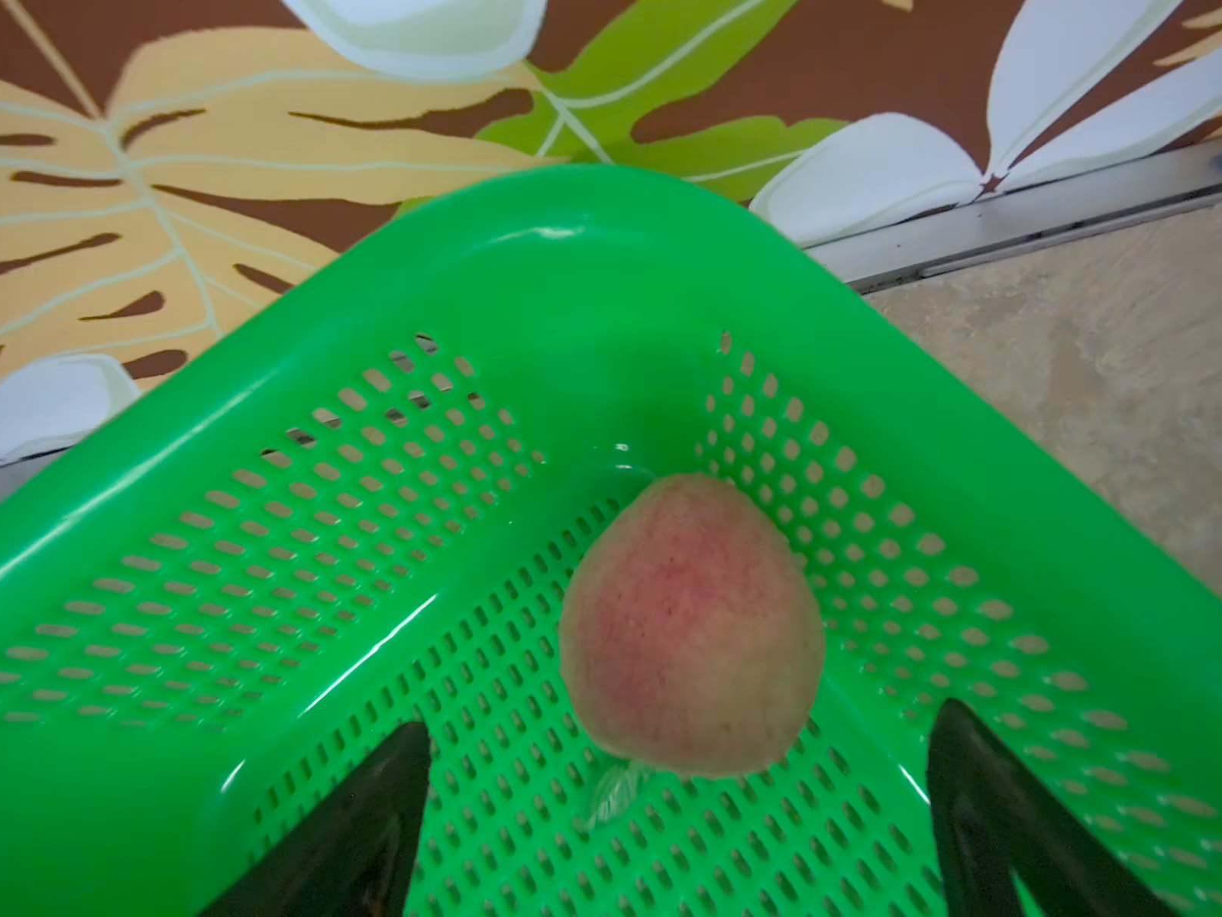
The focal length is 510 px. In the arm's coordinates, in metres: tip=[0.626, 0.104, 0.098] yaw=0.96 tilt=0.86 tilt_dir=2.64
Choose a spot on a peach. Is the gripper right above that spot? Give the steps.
Peach: pixel (692, 635)
Going straight down, the gripper lands at: (652, 743)
Error right in the picture ≈ 0.009 m
Error up in the picture ≈ 0.020 m
Picture right, in the arm's axes = (cos(yaw), sin(yaw)) = (cos(0.96), sin(0.96)) = (0.574, 0.819)
Picture up, in the arm's axes = (-sin(yaw), cos(yaw)) = (-0.819, 0.574)
Move = error right × picture right + error up × picture up = 0.009 × (0.574, 0.819) + 0.020 × (-0.819, 0.574) = (-0.011, 0.019) m
New position = tip + move = (0.626, 0.104) + (-0.011, 0.019) = (0.615, 0.123) m
Distance to move = √((-0.011)² + 0.019²) = 0.022 m
Lined up (within 0.02 m)? 0.022 ≥ 0.02, so no
